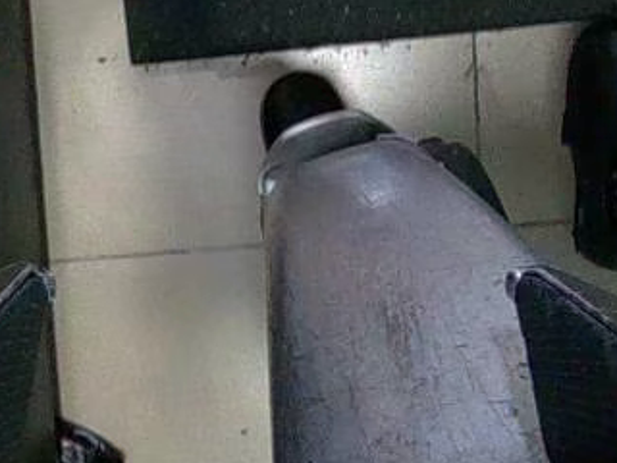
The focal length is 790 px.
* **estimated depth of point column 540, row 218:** 25.0 inches.
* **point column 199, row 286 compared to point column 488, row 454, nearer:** Point column 488, row 454.
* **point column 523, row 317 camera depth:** 4.4 inches.
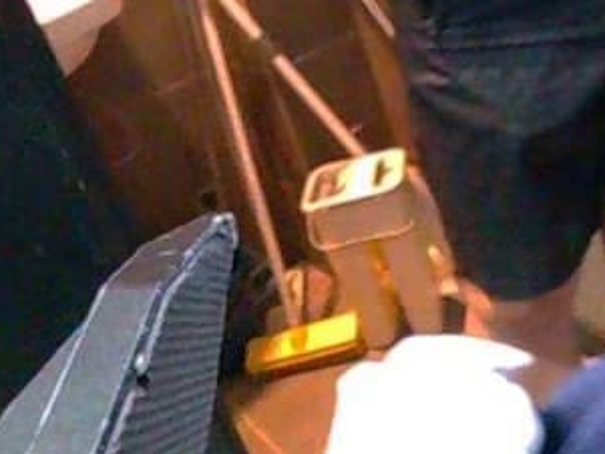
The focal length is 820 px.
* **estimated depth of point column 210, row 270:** 4.1 inches.
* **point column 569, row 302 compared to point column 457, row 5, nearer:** Point column 457, row 5.
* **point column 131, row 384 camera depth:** 3.2 inches.
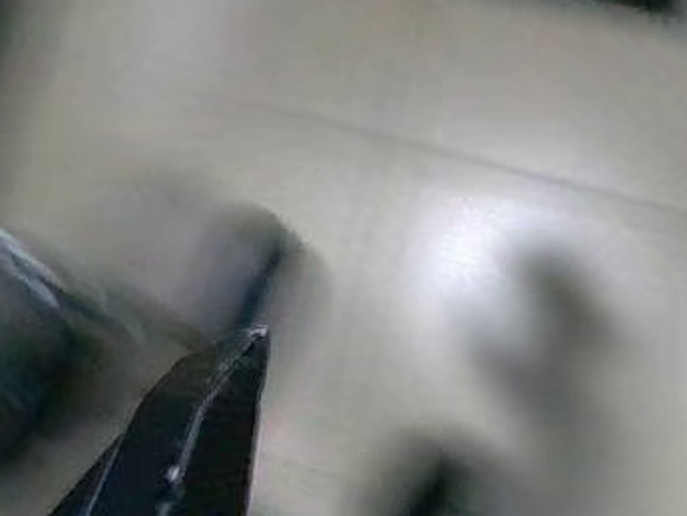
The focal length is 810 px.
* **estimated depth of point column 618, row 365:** 24.6 inches.
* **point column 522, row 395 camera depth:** 25.1 inches.
